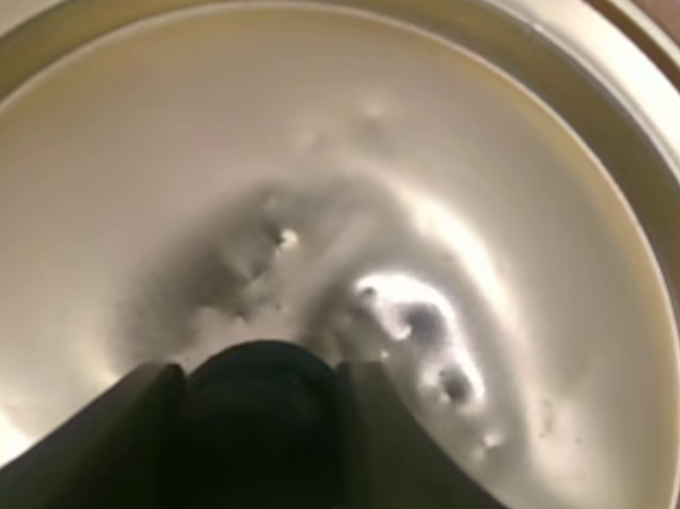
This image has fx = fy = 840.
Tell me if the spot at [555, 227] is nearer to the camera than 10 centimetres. no
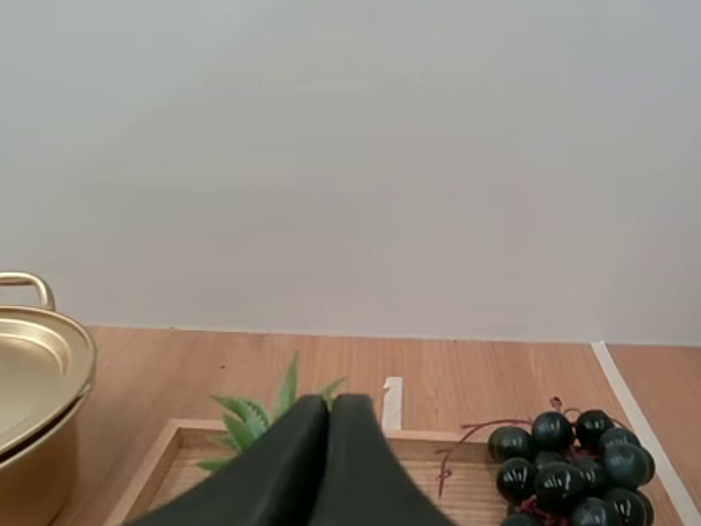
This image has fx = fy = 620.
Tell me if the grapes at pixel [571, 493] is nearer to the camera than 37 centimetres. yes
